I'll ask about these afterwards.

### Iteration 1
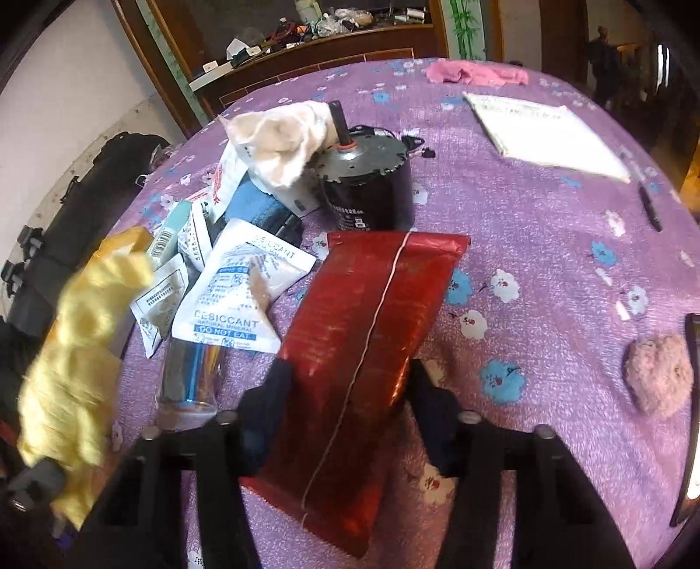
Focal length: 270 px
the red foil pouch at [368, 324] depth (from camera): 105 mm.
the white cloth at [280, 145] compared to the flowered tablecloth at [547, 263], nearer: The white cloth.
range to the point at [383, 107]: 268 mm.

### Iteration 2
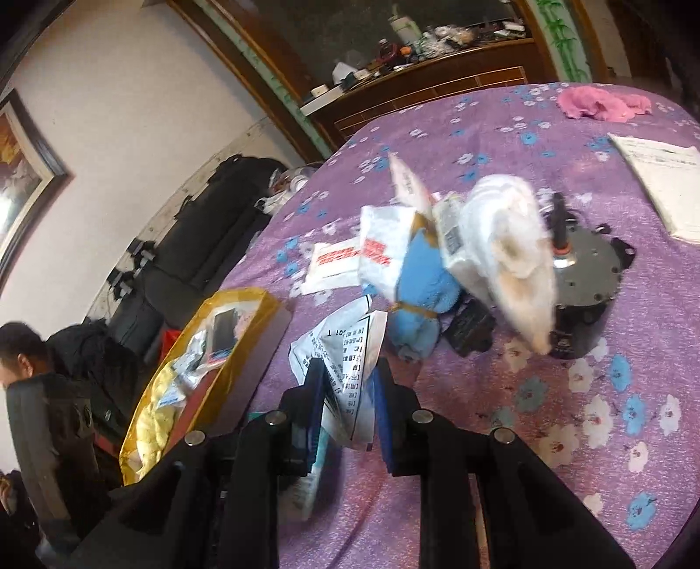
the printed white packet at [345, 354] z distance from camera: 114 mm.
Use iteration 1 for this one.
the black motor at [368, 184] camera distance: 114 mm.
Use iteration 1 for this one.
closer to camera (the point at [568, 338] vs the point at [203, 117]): The point at [568, 338].
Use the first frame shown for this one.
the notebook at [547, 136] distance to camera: 180 mm.
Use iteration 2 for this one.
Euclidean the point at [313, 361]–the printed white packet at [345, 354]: 15 mm.
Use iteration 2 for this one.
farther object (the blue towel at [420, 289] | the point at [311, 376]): The blue towel at [420, 289].
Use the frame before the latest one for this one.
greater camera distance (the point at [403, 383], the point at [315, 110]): The point at [315, 110].
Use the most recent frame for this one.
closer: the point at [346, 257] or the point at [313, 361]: The point at [313, 361].
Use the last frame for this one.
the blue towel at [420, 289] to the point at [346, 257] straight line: 126 mm.
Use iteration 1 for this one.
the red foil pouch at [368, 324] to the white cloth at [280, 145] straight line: 80 mm.
